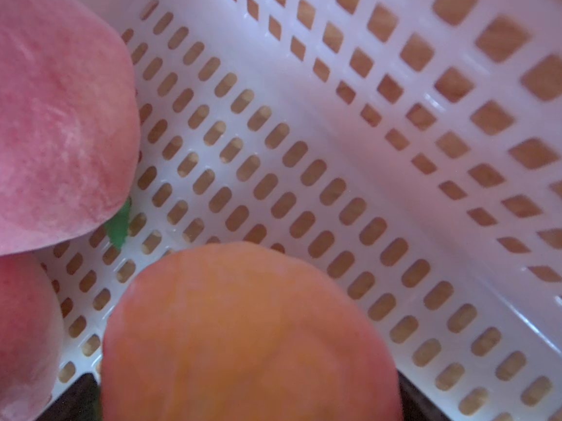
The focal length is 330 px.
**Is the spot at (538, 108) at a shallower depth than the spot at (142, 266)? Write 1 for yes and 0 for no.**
1

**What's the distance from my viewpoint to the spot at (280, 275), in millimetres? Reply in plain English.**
The camera is 79 mm from the spot at (280, 275).

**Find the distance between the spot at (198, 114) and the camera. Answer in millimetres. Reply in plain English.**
128 mm from the camera.

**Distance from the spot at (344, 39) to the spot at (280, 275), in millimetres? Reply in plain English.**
Close to 61 mm.

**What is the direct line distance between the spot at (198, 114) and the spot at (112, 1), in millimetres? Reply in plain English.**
approx 62 mm

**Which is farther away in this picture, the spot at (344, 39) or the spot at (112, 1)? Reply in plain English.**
The farther one is the spot at (112, 1).

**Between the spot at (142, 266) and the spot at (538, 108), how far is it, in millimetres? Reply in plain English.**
Around 128 mm, point to point.

